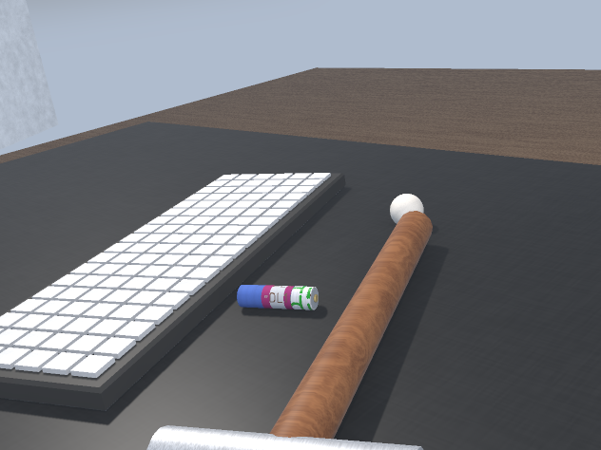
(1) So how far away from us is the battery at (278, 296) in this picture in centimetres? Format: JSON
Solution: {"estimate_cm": 45.3}
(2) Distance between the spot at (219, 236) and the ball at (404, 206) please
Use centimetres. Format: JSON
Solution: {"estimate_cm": 14.0}
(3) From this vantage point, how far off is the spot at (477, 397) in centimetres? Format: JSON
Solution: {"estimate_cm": 34.1}
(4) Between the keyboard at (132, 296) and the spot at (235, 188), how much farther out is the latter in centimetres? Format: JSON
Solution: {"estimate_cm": 19.3}
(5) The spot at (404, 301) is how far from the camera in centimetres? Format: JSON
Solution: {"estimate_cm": 44.4}
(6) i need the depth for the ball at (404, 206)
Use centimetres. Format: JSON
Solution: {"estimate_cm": 54.6}
